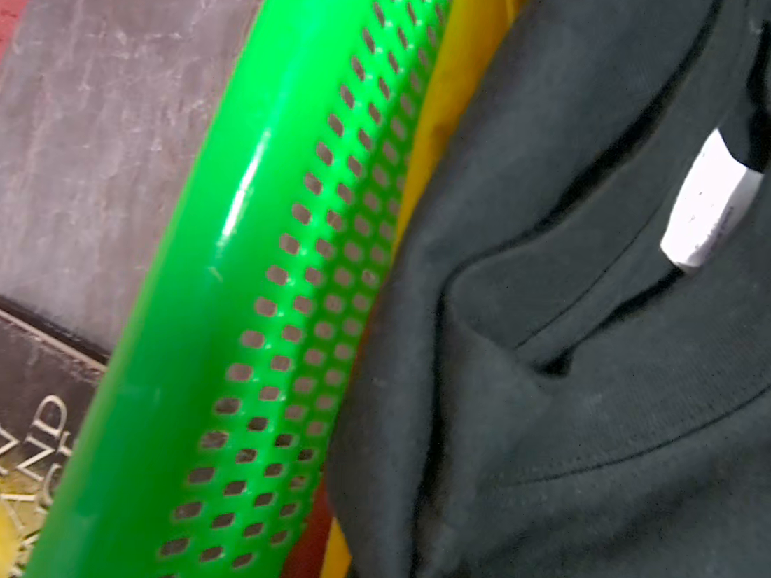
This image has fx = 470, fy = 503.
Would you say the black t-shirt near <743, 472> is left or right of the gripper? Looks like right.
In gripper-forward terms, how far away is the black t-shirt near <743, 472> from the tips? Approx. 0.014 m.
